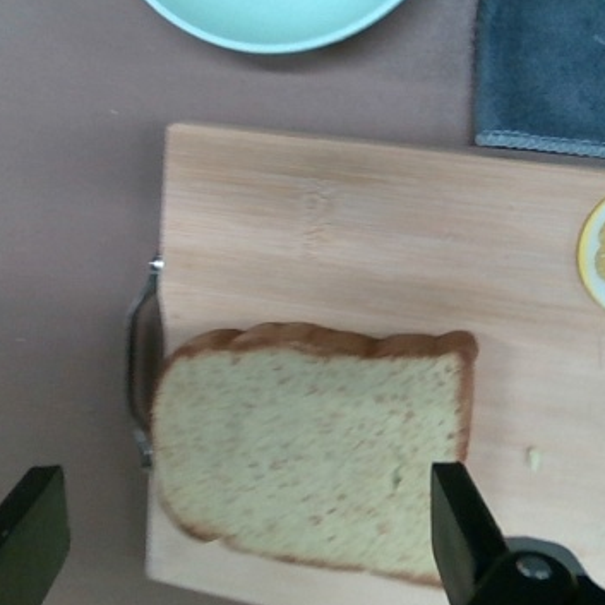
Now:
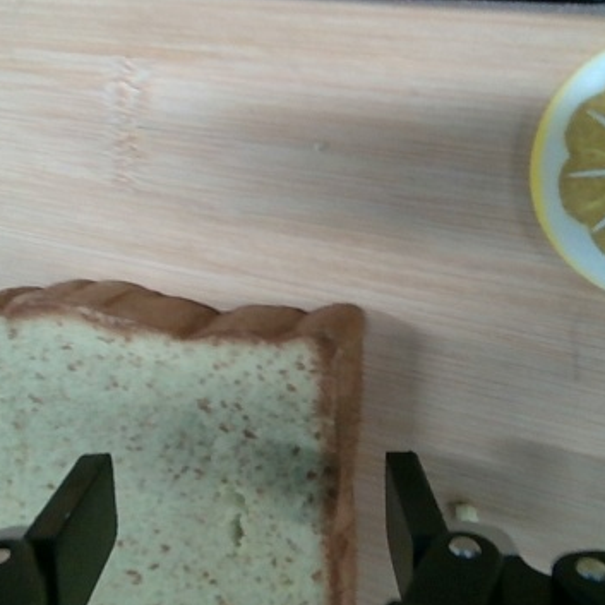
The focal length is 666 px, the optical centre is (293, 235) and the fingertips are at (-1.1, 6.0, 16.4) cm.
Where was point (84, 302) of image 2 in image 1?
[294, 338]
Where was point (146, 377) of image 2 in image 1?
[339, 384]
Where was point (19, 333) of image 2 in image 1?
[240, 361]
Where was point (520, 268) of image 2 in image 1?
[569, 306]
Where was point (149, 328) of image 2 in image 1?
[344, 352]
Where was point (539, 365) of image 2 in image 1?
[579, 361]
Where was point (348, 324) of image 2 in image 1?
[471, 343]
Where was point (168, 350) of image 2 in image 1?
[358, 366]
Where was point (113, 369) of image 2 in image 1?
[314, 381]
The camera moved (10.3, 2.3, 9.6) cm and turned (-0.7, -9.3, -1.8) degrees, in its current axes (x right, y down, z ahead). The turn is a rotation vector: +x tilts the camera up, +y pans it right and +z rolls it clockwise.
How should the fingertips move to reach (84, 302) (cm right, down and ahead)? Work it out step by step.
In image 1: (294, 338)
Lens distortion: small
Corrected for the turn = (294, 338) rotated by (0.7, 9.3, 1.8) degrees = (400, 333)
Disparity in x = 400 - 84 = 316 px
Pixels from centre = 400 - 293 = 107 px
Depth = (focal length * move right - pixels from centre * move ahead) / disparity = (666 * 10.3 - 107 * 9.6) / 316 = (6859.8 - 1027.2) / 316 = 5832.6 / 316 = 18.5 cm
Right of the camera = (x - centre x) * depth / focal length = (84 - 293) * 18.5 / 666 = -5.8 cm
Down from the camera = (y - centre y) * depth / focal length = (302 - 235) * 18.5 / 666 = 1.9 cm
From the fingertips = (right, down, depth) - fingertips = (-5.8, 1.9, 18.5) - (-1.1, 6.0, 16.4) = (-4.7, -4.1, 2.1) cm
Between the fingers? no
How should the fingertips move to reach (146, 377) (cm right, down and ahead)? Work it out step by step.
In image 1: (339, 384)
Lens distortion: small
Corrected for the turn = (339, 384) rotated by (0.7, 9.3, 1.8) degrees = (445, 382)
Disparity in x = 445 - 146 = 299 px
Pixels from centre = 445 - 293 = 152 px
Depth = (focal length * move right - pixels from centre * move ahead) / disparity = (666 * 10.3 - 152 * 9.6) / 299 = (6859.8 - 1459.2) / 299 = 5400.6 / 299 = 18.1 cm
Right of the camera = (x - centre x) * depth / focal length = (146 - 293) * 18.1 / 666 = -4.0 cm
Down from the camera = (y - centre y) * depth / focal length = (377 - 235) * 18.1 / 666 = 3.9 cm
From the fingertips = (right, down, depth) - fingertips = (-4.0, 3.9, 18.1) - (-1.1, 6.0, 16.4) = (-2.9, -2.1, 1.7) cm
Between the fingers? no
